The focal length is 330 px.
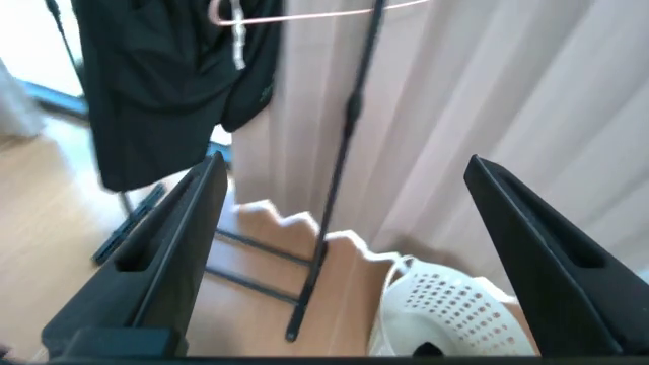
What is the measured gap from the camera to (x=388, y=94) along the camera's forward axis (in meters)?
0.909

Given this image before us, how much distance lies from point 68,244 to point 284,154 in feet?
2.946

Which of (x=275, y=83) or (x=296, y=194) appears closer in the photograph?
(x=275, y=83)

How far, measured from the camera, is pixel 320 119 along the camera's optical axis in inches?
41.85

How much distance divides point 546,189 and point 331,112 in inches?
25.80

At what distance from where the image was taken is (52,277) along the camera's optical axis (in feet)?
3.719

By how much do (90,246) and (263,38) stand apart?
1055mm

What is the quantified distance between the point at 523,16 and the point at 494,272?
0.965 meters

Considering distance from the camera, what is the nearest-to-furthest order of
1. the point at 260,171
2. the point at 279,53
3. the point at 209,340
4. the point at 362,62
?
the point at 362,62
the point at 279,53
the point at 209,340
the point at 260,171

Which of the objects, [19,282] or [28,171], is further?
[28,171]

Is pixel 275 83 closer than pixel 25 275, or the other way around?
pixel 275 83

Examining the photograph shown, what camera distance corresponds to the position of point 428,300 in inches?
45.33

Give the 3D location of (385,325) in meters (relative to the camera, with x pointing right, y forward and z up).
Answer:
(0.229, 1.190, -0.518)

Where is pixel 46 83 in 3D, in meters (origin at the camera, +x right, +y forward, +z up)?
(-1.447, 1.684, 0.523)

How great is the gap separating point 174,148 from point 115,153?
4.95 inches

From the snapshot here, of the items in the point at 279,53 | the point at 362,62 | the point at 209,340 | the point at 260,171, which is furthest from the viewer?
the point at 260,171

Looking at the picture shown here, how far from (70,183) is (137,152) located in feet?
3.423

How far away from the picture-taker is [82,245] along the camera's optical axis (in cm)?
122.8

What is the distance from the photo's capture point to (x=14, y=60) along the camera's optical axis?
162.7 cm

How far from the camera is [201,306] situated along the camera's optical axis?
1153 millimetres

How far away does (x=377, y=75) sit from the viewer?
843 millimetres

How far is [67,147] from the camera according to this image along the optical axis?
1.534 m

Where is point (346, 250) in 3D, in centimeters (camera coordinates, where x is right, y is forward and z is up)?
(10.0, 140.6, -28.9)
